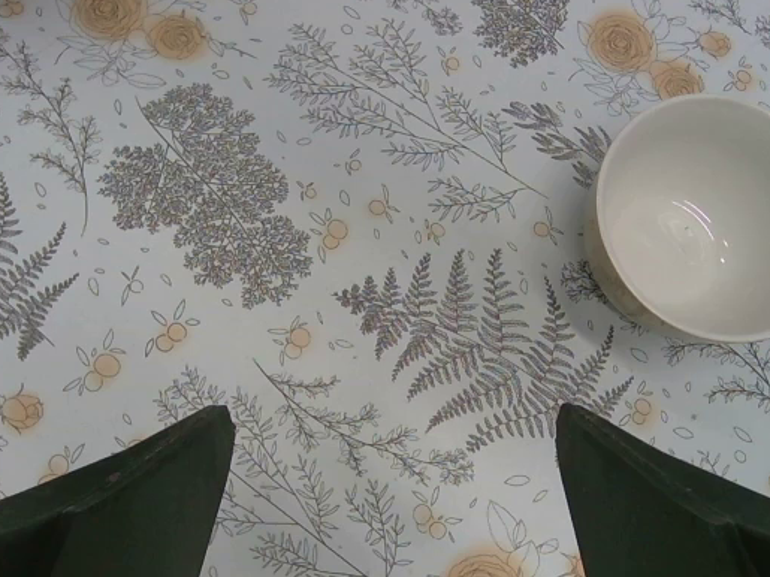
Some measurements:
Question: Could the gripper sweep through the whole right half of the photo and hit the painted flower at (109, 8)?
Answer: no

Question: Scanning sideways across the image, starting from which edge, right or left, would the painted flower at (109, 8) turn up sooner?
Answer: left

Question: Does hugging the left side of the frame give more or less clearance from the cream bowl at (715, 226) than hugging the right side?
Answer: more

